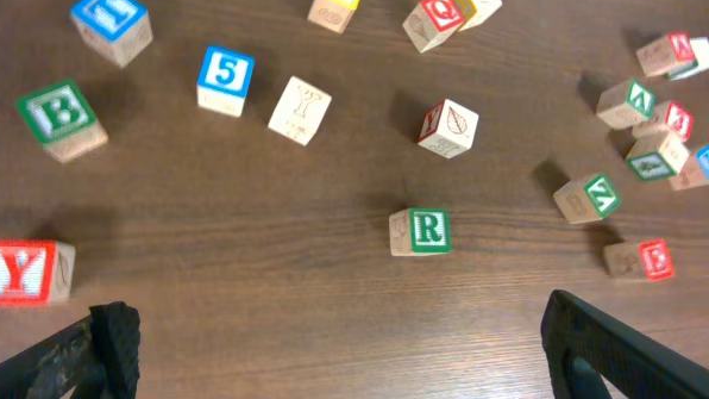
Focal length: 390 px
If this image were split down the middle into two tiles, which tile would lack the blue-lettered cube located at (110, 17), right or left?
right
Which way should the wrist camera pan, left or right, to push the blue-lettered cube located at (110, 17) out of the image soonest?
right
